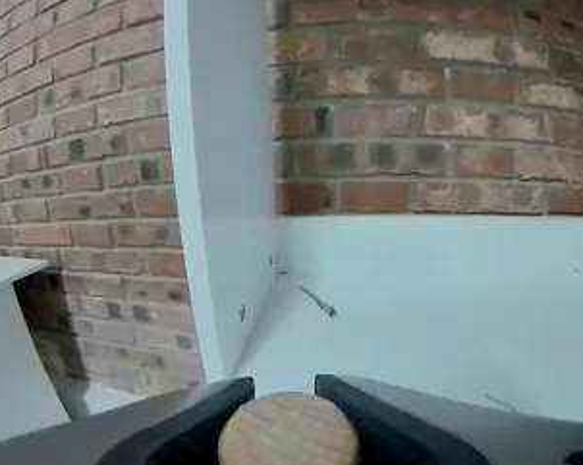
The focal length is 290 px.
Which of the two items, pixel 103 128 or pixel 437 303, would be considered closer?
pixel 437 303

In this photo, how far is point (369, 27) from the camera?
0.39 metres

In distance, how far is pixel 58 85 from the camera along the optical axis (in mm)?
458

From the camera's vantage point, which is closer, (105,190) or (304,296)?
(304,296)

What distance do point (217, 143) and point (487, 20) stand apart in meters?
0.48

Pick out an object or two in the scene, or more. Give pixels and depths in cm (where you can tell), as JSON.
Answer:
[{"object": "brick wall", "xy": [468, 72], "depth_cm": 38.2}, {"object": "small bottle", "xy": [288, 464]}]

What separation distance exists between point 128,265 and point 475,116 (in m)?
0.68

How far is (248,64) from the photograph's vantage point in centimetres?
25.4

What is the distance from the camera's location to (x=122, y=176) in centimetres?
49.3

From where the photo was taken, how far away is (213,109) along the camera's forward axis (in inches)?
7.04

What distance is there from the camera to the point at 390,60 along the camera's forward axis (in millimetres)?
395

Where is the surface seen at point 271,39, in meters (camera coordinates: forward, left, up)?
(0.406, 0.028, 0.301)

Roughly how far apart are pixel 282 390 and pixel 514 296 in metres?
0.31

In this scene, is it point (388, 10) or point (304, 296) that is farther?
point (388, 10)

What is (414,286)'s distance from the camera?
14.06 inches

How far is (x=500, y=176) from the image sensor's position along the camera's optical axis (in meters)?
0.41

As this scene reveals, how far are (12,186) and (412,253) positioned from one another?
86.7 centimetres

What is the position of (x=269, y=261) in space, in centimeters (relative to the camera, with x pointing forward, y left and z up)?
(34.9, 2.7, -3.5)
